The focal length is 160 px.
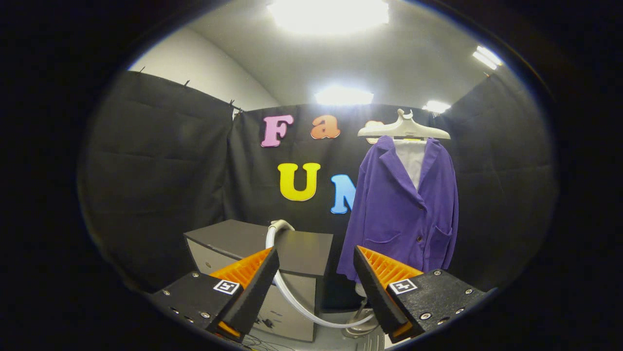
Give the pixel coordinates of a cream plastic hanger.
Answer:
(404, 129)

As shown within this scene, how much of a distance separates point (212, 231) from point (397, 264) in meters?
0.663

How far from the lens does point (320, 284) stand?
0.315m

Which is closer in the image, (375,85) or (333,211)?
(333,211)

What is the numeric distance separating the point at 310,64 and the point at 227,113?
161.0cm

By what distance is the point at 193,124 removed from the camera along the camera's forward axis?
0.856 m

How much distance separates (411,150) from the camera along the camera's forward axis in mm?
494

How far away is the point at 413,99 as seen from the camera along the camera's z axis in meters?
2.365

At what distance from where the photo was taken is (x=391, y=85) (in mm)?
2100

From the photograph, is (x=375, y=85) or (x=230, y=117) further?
(x=375, y=85)

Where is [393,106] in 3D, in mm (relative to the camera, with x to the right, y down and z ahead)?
(697, -778, 1162)

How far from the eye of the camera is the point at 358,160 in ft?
3.566

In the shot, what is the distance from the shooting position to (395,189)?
47.6 cm

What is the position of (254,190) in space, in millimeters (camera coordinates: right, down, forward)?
(-454, 71, 1122)

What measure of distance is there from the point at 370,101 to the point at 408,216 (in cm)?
298.7

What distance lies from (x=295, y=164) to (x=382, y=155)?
787mm

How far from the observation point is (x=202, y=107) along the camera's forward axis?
912mm

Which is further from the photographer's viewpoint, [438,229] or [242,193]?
[242,193]
